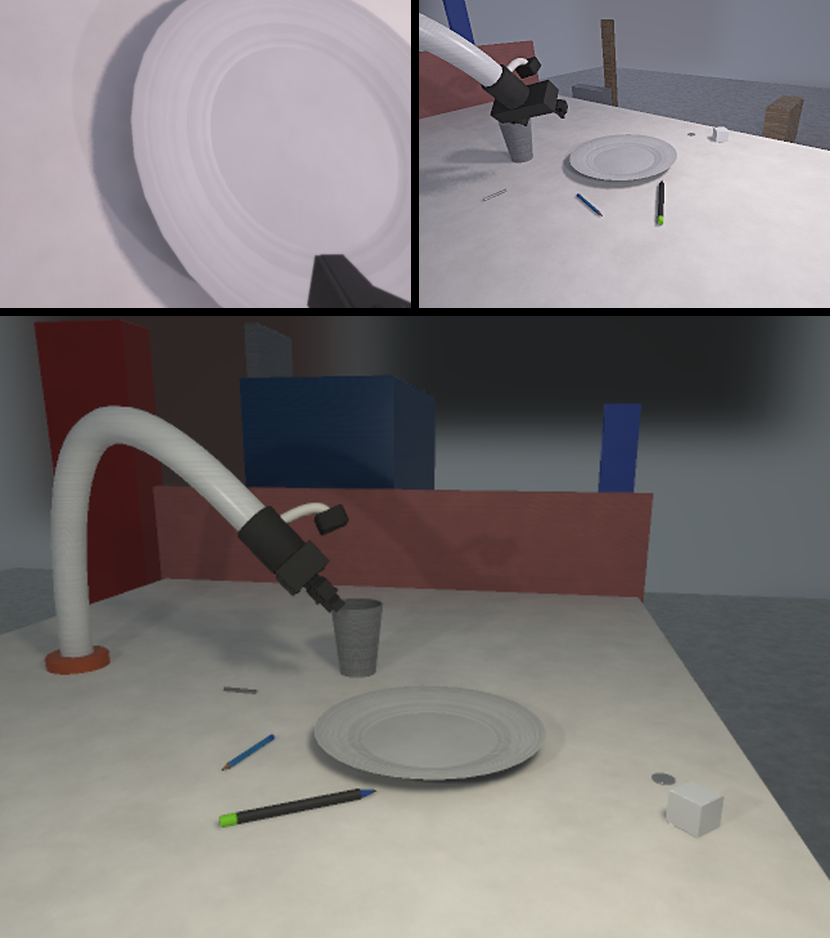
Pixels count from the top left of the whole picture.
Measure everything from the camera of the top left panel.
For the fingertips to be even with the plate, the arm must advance 17 centimeters.
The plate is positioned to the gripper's right.
